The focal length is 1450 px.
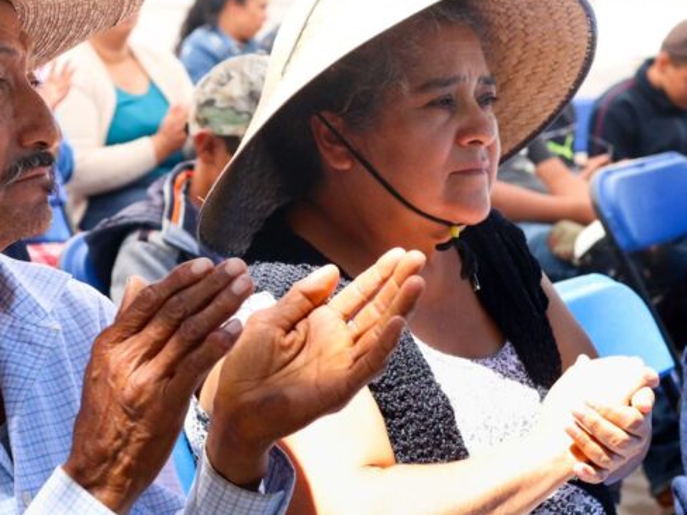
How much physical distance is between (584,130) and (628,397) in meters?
7.27

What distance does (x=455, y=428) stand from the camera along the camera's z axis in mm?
2086

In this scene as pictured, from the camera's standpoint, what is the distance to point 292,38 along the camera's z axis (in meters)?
2.33

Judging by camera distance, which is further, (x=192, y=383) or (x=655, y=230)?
(x=655, y=230)

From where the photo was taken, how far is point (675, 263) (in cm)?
529

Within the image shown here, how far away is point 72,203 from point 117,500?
417 cm

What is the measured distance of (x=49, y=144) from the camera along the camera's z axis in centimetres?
177

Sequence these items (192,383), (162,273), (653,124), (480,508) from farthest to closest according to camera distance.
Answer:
(653,124) > (162,273) > (480,508) > (192,383)

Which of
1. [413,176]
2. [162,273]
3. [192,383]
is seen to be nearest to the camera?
[192,383]

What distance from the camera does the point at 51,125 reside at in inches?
69.4

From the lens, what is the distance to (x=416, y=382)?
205 centimetres

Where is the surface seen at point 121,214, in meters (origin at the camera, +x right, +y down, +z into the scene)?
(-0.57, -0.11, 3.72)

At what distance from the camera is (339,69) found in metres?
2.24

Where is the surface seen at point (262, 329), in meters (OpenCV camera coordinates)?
(-0.08, 0.08, 1.52)

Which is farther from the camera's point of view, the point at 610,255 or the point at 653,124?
the point at 653,124

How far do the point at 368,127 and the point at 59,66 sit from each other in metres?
3.47

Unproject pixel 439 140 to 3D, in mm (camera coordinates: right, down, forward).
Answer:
(144, -177, 2211)

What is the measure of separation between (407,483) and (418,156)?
22.0 inches

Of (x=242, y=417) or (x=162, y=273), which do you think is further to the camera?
(x=162, y=273)

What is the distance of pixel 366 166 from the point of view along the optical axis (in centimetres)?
223

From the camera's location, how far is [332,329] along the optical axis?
152 cm

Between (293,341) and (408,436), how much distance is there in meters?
0.53

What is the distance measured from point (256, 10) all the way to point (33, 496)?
24.4ft
